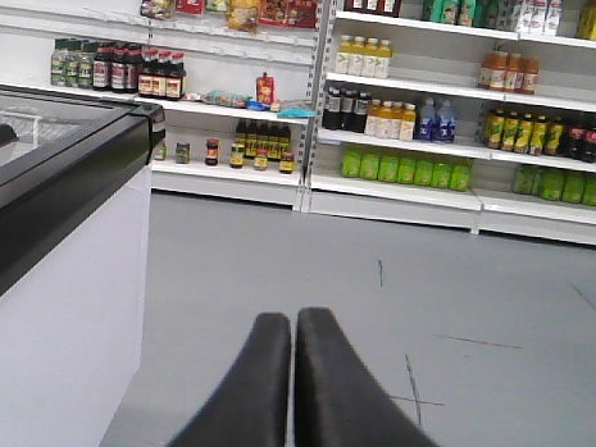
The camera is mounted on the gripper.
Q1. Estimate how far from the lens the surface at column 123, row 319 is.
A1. 106.5 cm

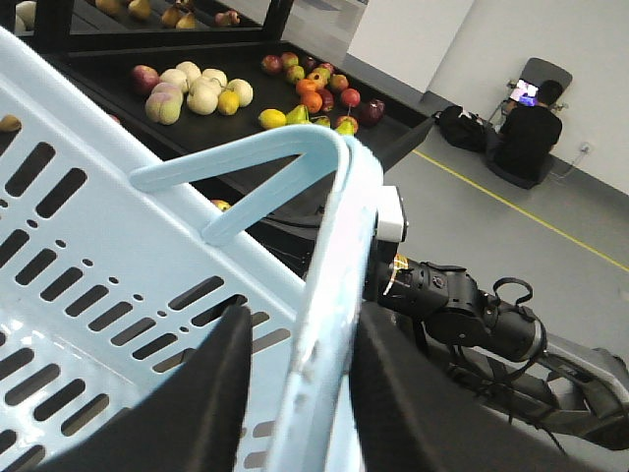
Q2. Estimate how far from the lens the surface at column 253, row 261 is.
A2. 24.2 cm

